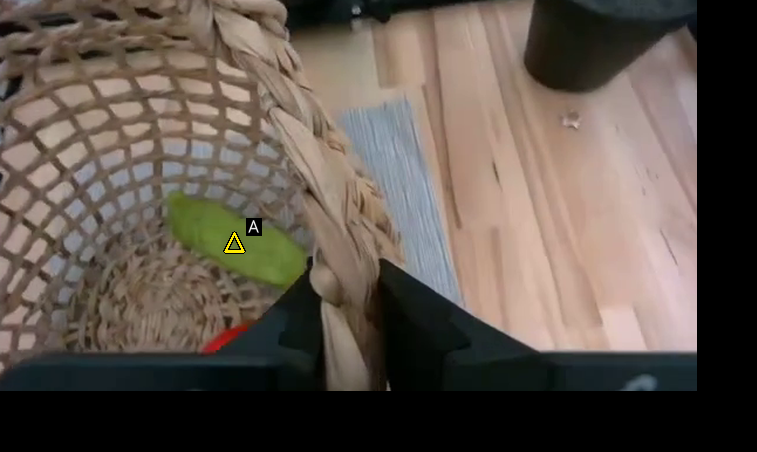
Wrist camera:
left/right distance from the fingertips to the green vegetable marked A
left: 70 mm
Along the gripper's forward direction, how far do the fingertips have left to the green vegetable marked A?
about 144 mm
